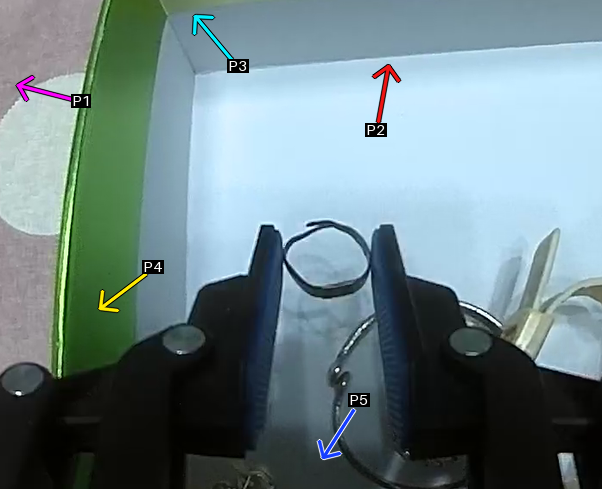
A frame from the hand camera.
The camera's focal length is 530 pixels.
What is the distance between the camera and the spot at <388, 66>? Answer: About 0.177 m from the camera.
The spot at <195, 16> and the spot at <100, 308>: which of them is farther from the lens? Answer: The spot at <195, 16> is the farther one.
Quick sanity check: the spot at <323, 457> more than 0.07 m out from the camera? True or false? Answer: True
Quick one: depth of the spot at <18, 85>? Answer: It's roughly 0.199 m from the lens.
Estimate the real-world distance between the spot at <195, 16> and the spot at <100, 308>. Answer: That's roughly 0.095 m.
